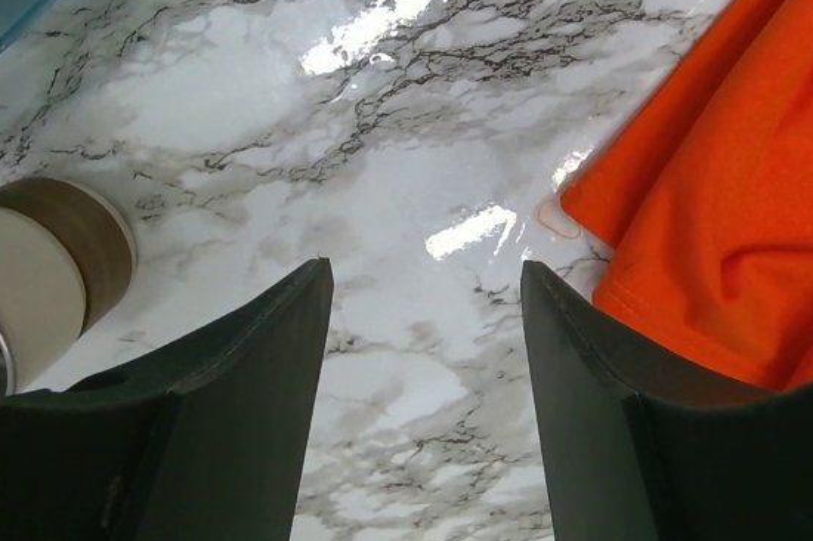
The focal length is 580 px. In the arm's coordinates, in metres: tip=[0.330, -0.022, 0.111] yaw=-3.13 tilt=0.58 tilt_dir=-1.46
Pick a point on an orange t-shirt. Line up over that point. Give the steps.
Orange t-shirt: at (753, 201)
Spot straight below the gripper: (450, 178)
Error right in the picture ≈ 0.123 m
Error up in the picture ≈ -0.007 m
Picture right, in the arm's axes = (cos(yaw), sin(yaw)) = (cos(-3.13), sin(-3.13)) = (-1.000, -0.012)
Picture up, in the arm's axes = (-sin(yaw), cos(yaw)) = (0.012, -1.000)
Move = error right * picture right + error up * picture up = 0.123 * (-1.000, -0.012) + (-0.007) * (0.012, -1.000) = (-0.123, 0.006) m
Target = tip + move = (0.330, -0.022) + (-0.123, 0.006) = (0.207, -0.016) m
Distance to move = sqrt((-0.123)^2 + 0.006^2) = 0.123 m
Lined up to begin with (within 0.02 m)? 0.123 >= 0.02, so no
